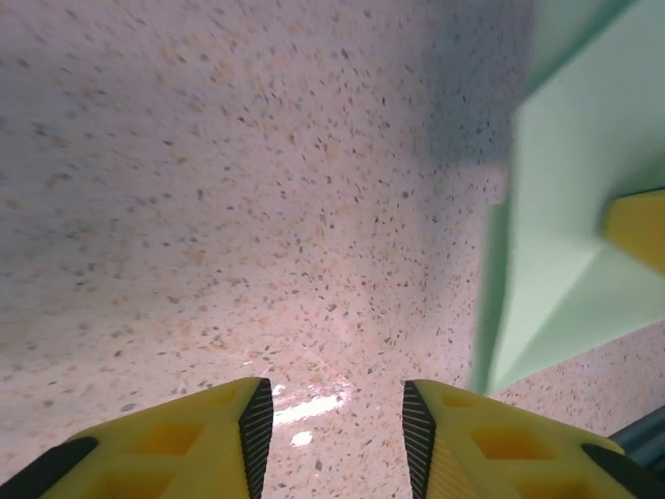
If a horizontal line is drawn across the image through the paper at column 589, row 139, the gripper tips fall below it.
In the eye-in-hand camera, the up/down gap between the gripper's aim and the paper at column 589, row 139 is 1.7 inches up.
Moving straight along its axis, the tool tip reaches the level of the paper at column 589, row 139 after 3.1 inches.
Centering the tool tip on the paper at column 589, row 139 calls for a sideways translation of 3.5 inches to the right.
